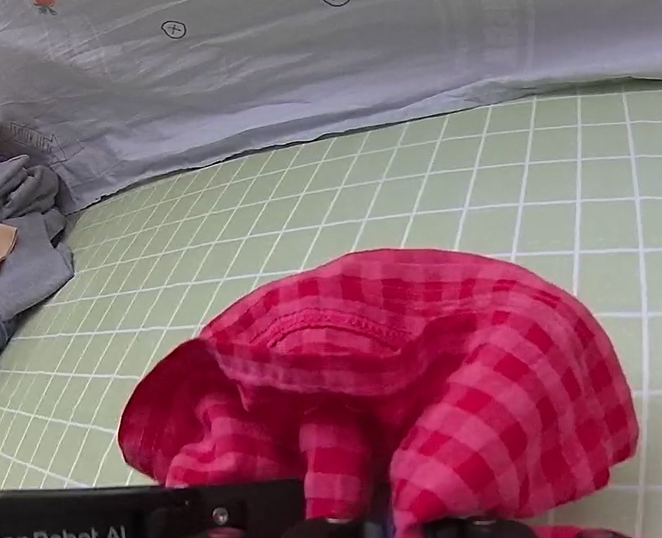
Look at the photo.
1. Say whether point (200, 188) is located less than 200 mm from the camera that shot this. Answer yes or no.
No
2. Check whether point (549, 129) lies at a greater depth than point (204, 214). Answer yes or no.
No
3. Estimate the camera's range to point (257, 157). In mm, please.
~572 mm
4. So how far away from us is point (178, 309) in this picture? In mm, please.
~436 mm
5. Please determine whether point (450, 230) is closer to the camera than point (92, 52). Answer yes or no.
Yes
6. Length of the straight line joining point (92, 52) and point (178, 309)? In mm, please.
~377 mm
7. How far from point (549, 129) is point (257, 157)? In mm, please.
~309 mm
8. Let me check the distance from point (450, 230) to point (200, 188). In mm, please.
~335 mm
